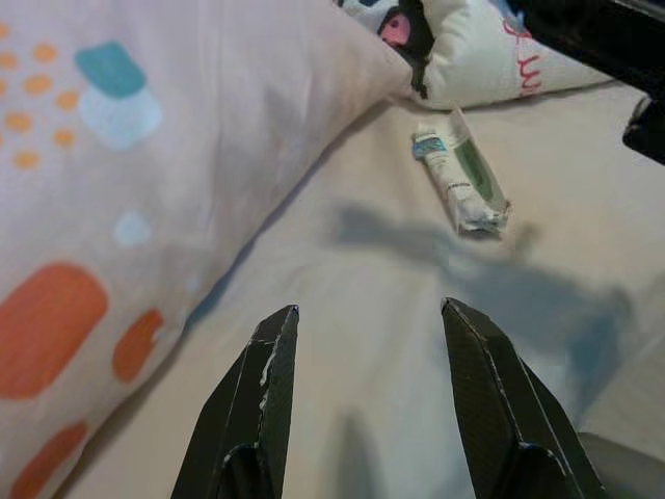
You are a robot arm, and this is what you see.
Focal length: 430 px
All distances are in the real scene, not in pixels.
spatial distance pixel [116, 305] to pixel [114, 134]: 5.9 cm
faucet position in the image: faucet not found
straight-line distance pixel [396, 283] to pixel [390, 449]: 8.9 cm
